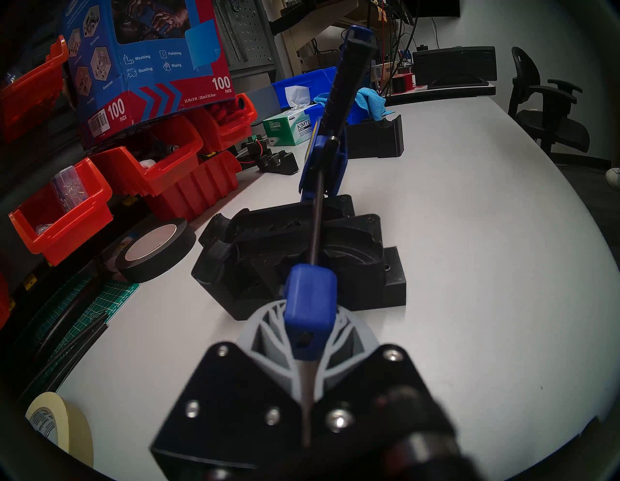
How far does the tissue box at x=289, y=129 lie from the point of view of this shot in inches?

22.8 inches

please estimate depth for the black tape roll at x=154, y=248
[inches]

11.0 inches

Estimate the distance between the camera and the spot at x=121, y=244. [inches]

13.3 inches

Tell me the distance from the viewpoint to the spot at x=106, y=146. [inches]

11.0 inches

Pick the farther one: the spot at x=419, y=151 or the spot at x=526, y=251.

The spot at x=419, y=151

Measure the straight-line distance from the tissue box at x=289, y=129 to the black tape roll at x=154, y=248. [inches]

17.4 inches

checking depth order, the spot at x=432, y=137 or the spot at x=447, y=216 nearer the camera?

The spot at x=447, y=216

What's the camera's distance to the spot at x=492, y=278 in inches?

5.9 inches

